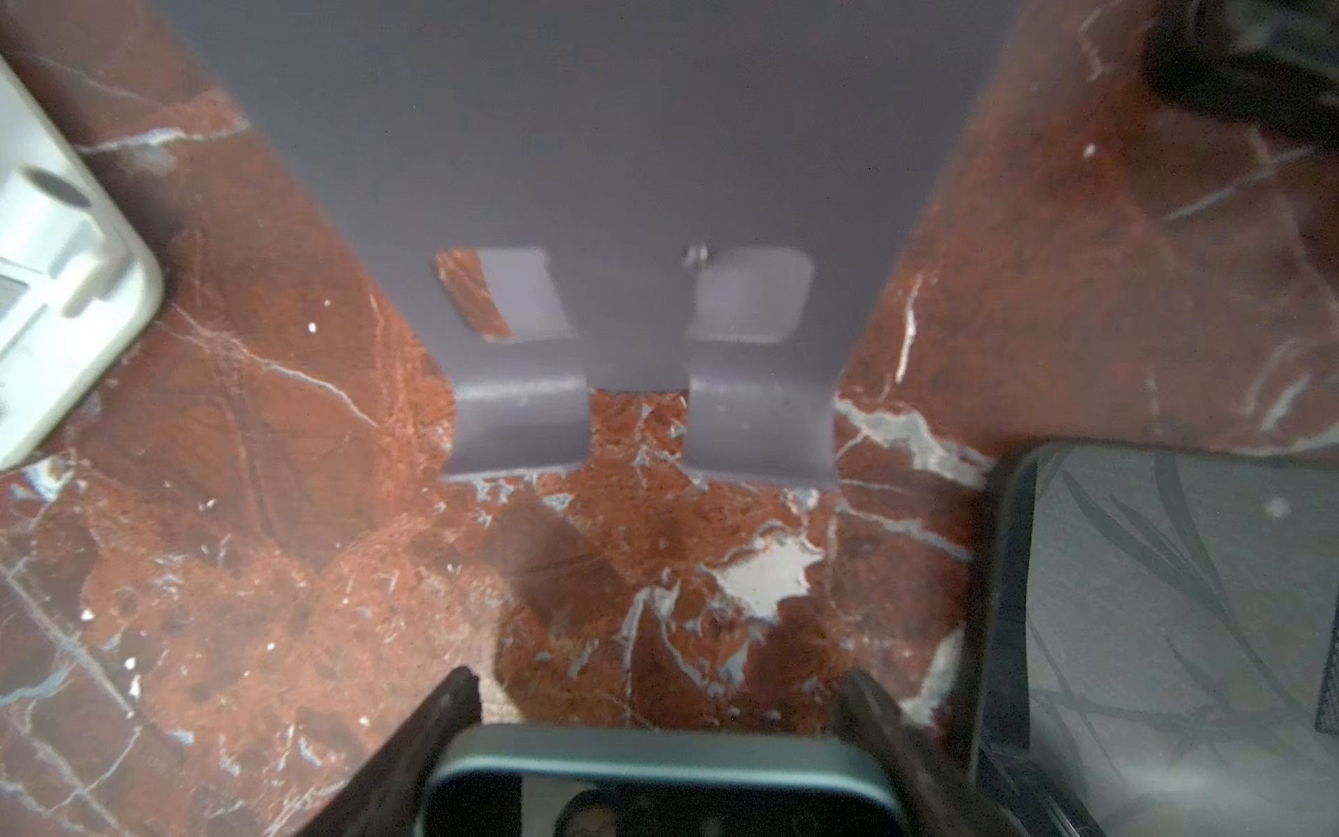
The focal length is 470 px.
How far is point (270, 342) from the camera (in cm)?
10.9
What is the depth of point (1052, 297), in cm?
9.2
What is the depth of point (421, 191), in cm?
4.4
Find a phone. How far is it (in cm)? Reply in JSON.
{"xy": [523, 780], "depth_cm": 6.5}
